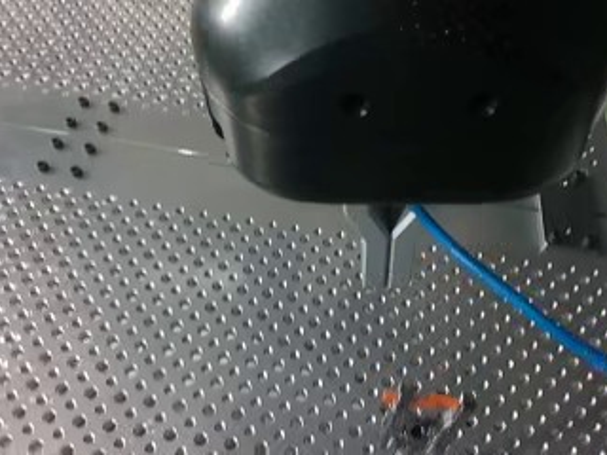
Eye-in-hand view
Quick one: depth of the spot at pixel column 492, row 374?

16.5 inches

does the bench at column 126, row 332 sit further than 30 inches away from the lens

no

Depth reading at the spot at pixel column 361, row 340?

17.0 inches

What distance separates the spot at pixel column 568, row 423 from the camera?

15.6 inches

When you look at this picture and think about how far things are from the camera, which would you say is nearer, the spot at pixel column 406, row 359 or the spot at pixel column 91, row 179?

the spot at pixel column 406, row 359

